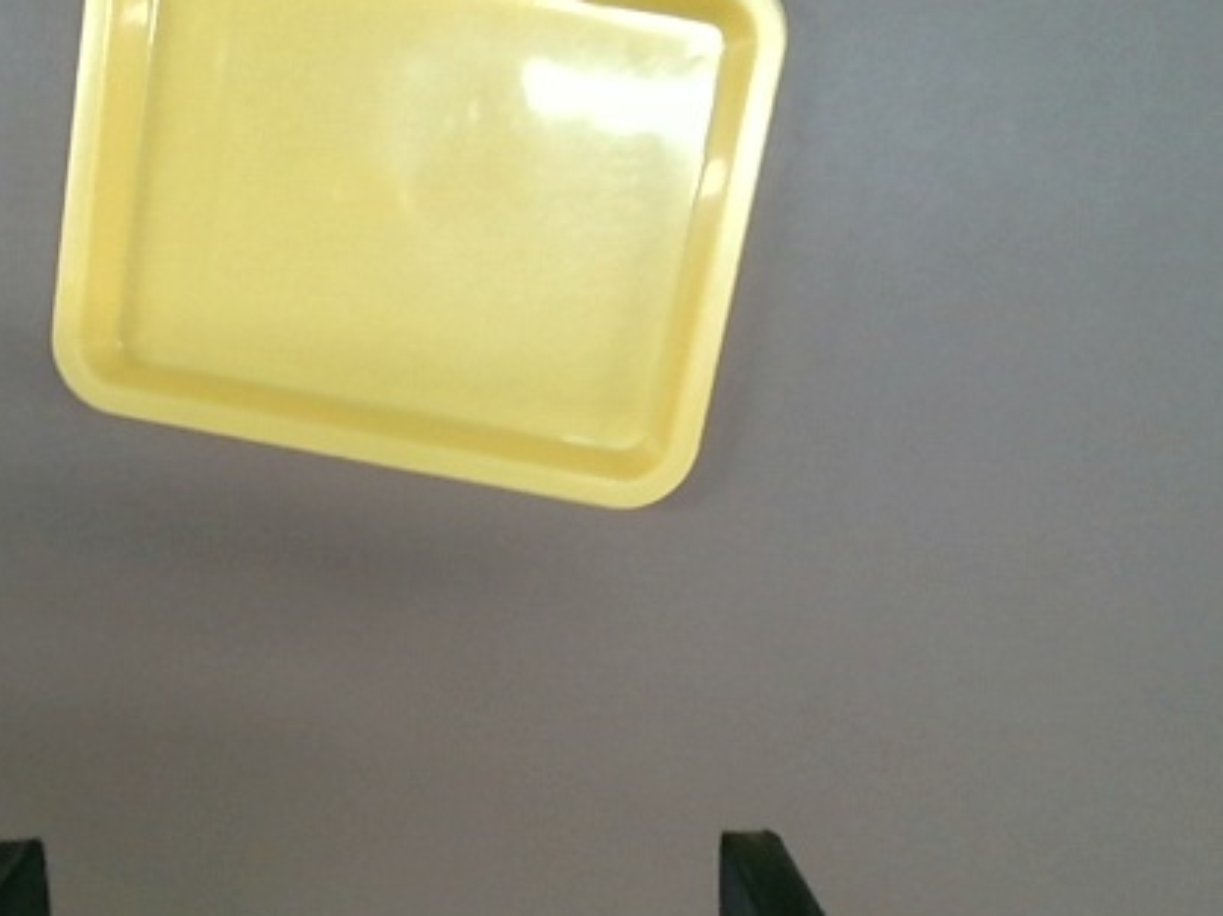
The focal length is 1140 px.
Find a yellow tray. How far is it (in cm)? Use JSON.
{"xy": [411, 169], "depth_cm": 57.6}
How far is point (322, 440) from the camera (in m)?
0.585
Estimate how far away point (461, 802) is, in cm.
64.0
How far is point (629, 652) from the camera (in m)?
0.613
